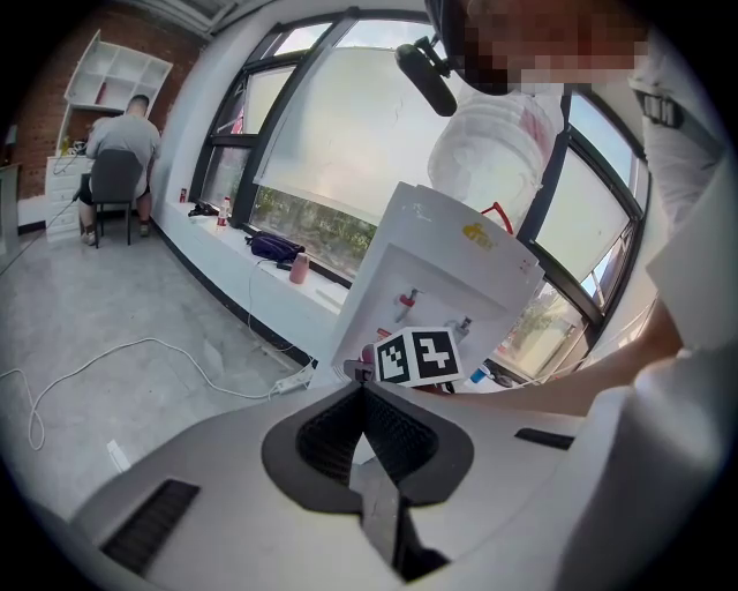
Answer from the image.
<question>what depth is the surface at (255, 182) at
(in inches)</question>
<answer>39.4</answer>
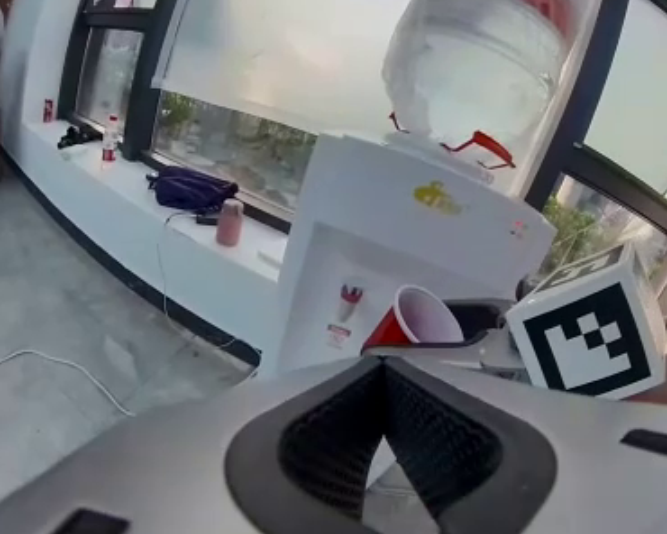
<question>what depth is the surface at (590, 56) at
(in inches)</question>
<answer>17.1</answer>
